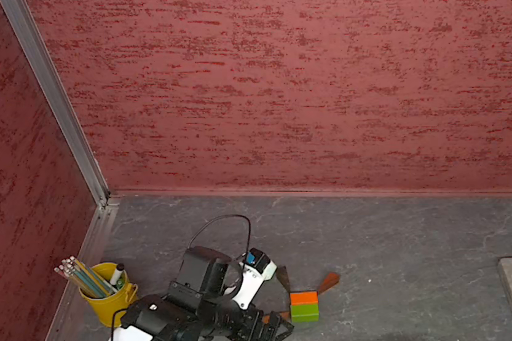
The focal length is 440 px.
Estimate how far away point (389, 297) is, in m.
1.03
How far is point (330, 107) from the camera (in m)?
1.04
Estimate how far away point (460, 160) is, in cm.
117.0
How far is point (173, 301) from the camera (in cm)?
60.8
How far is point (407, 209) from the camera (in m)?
1.21
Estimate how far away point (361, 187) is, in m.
1.24
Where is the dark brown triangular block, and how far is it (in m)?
(283, 278), 1.035 m
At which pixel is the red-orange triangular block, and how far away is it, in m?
(331, 279), 1.038 m
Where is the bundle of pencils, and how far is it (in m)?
(88, 280), 0.891 m
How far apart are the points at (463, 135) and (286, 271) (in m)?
0.56
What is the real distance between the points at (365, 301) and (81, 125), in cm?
81.4
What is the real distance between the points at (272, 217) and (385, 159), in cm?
33.4
